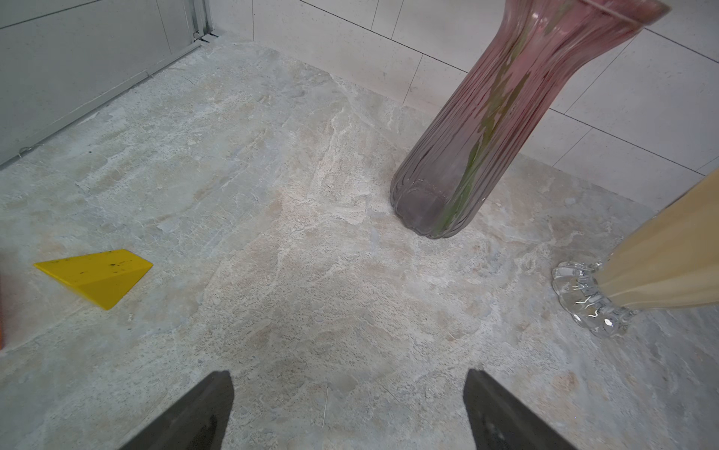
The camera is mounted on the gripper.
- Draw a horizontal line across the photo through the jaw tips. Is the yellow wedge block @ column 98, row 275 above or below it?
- Above.
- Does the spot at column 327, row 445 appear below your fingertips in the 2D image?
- Yes.
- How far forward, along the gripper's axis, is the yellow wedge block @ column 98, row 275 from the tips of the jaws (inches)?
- 2.9in.
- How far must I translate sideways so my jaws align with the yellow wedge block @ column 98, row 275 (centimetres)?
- 16.6cm to the left.
